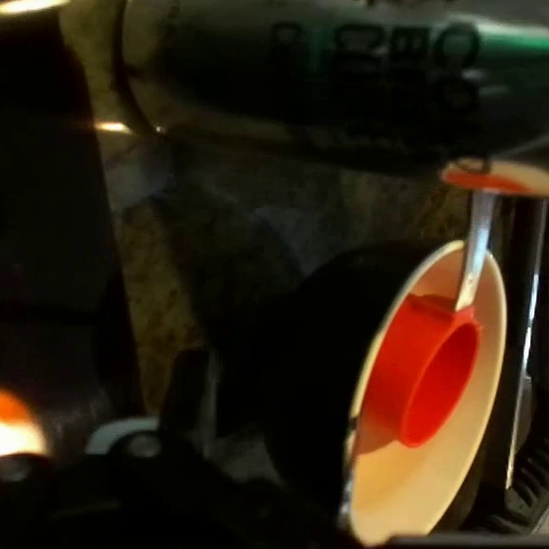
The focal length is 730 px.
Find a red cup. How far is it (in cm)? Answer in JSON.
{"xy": [425, 363], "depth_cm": 24.3}
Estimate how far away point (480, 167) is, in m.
0.146
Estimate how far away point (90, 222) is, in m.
0.199
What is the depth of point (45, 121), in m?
0.182
